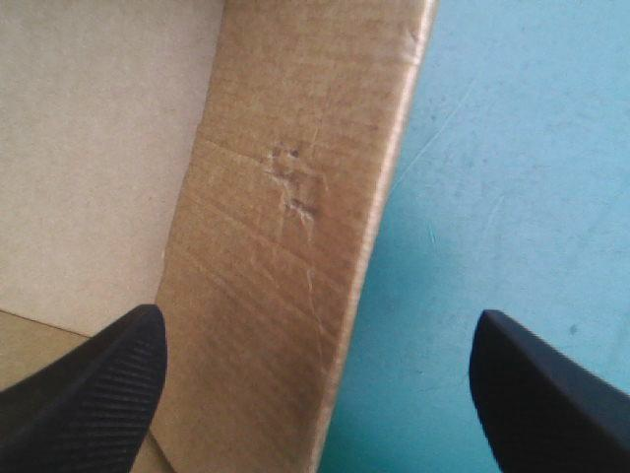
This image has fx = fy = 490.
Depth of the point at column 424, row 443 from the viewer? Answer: Somewhere near 0.23 metres.
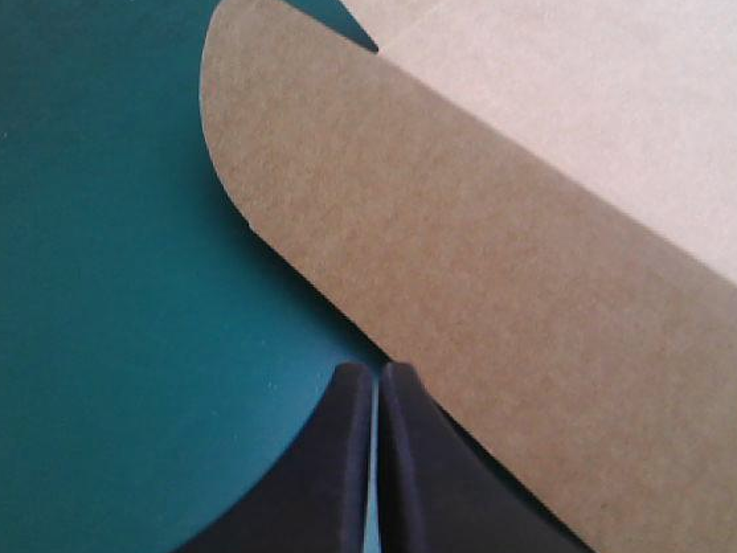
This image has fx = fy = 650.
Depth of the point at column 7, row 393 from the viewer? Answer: Somewhere near 0.28 metres.
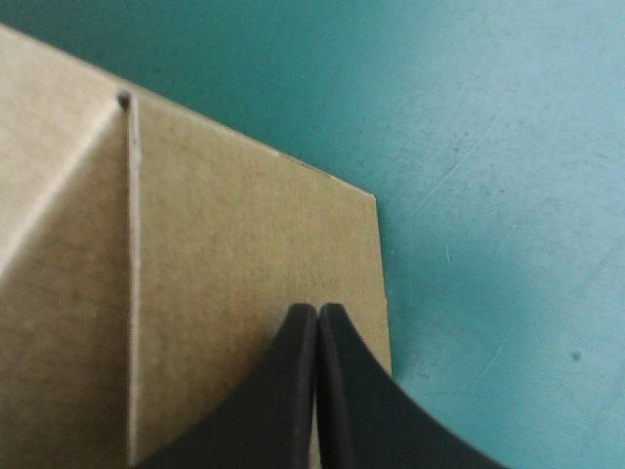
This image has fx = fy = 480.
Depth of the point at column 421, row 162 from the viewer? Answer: Somewhere near 0.26 metres.
